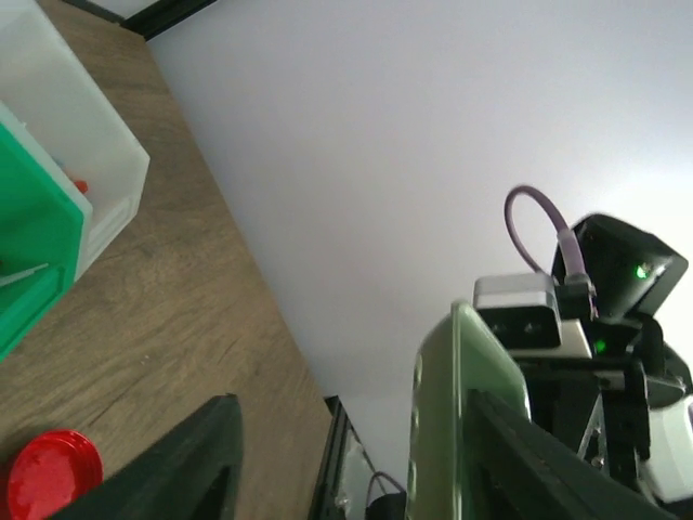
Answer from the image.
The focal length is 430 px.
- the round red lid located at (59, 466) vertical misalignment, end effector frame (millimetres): down by 171
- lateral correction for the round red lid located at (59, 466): left
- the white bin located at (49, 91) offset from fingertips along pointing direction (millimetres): 301
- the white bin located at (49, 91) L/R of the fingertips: left
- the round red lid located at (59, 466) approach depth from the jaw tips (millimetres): 127
